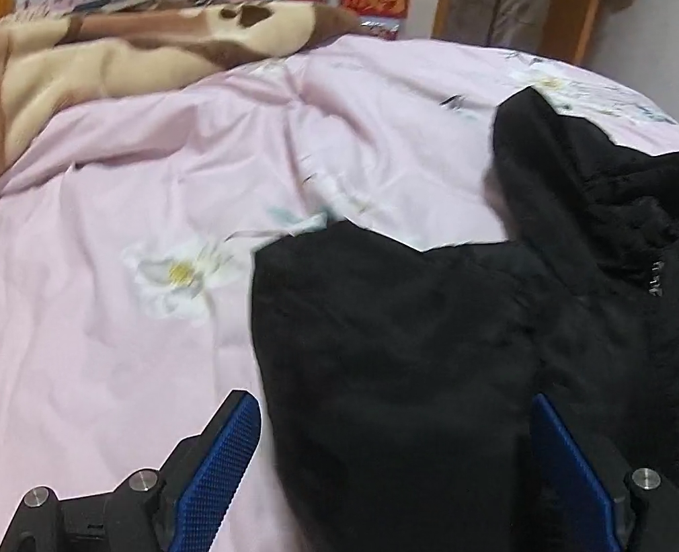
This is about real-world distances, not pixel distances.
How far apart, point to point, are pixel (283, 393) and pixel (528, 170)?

29.2 cm

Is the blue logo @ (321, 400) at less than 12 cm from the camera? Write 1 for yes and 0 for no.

No blue logo in this image

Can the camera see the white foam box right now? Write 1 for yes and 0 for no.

0

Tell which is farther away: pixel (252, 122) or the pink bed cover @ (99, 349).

Pixel (252, 122)

